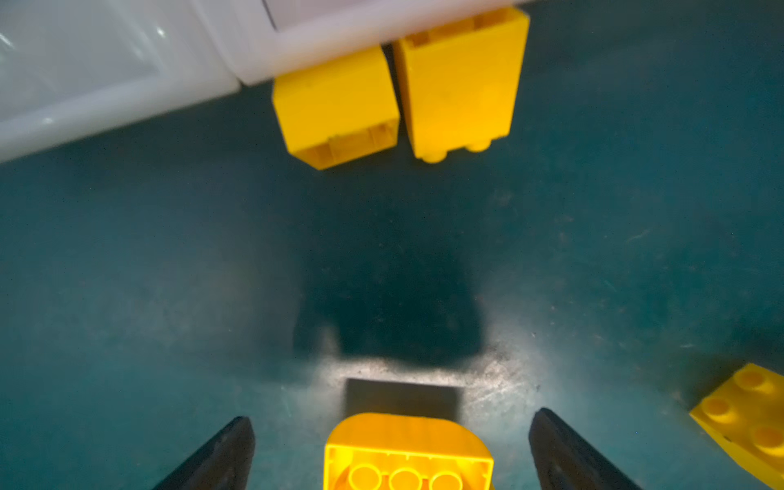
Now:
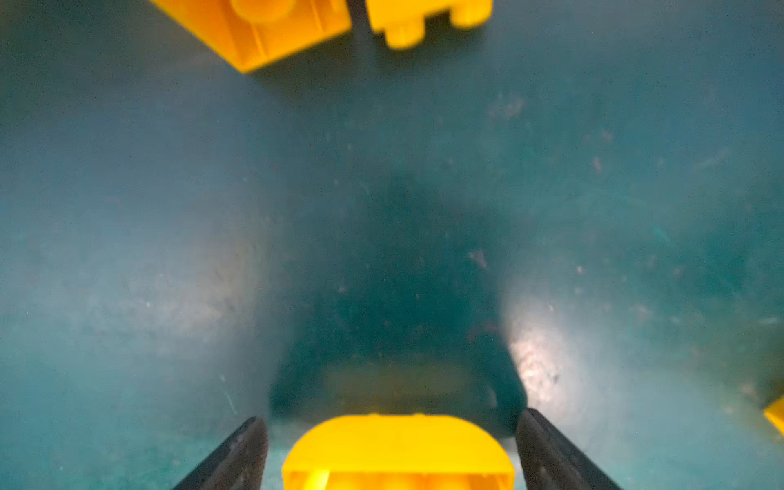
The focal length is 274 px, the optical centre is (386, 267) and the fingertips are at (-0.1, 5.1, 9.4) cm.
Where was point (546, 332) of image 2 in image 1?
[530, 353]
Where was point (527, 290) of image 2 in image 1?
[516, 322]
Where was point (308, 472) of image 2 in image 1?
[341, 450]
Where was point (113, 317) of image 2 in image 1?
[201, 341]
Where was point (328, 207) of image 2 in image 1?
[373, 261]
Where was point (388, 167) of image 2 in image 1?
[418, 235]
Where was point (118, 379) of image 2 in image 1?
[198, 389]
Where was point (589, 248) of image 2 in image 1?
[558, 293]
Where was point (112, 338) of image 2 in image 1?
[197, 357]
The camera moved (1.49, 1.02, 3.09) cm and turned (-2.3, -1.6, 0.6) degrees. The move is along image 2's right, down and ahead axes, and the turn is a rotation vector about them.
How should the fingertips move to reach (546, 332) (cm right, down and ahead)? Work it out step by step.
In image 1: (530, 353)
Lens distortion: small
Corrected for the turn = (530, 353) rotated by (2.3, 1.6, -0.6) degrees = (539, 341)
Disparity in y = 341 - 332 = 9 px, too small to triangulate
Estimated depth ≈ 8.8 cm
Right of the camera ≈ 5.1 cm
Down from the camera ≈ 1.9 cm
From the fingertips = (right, down, depth) - fingertips = (5.1, 1.9, 8.8) - (-0.1, 5.1, 9.4) = (5.2, -3.2, -0.6) cm
Is that point where the fingertips would close? no
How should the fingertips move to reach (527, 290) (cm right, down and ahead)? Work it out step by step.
In image 1: (516, 322)
Lens distortion: small, but non-square pixels can throw off triangulation
Estimated depth ≈ 8.5 cm
Right of the camera = (x - centre x) · depth / focal length = (527 - 386) · 8.5 / 274 = 4.4 cm
Down from the camera = (y - centre y) · depth / focal length = (290 - 267) · 8.5 / 274 = 0.7 cm
From the fingertips = (right, down, depth) - fingertips = (4.4, 0.7, 8.5) - (-0.1, 5.1, 9.4) = (4.5, -4.4, -0.9) cm
Is that point where the fingertips would close? no
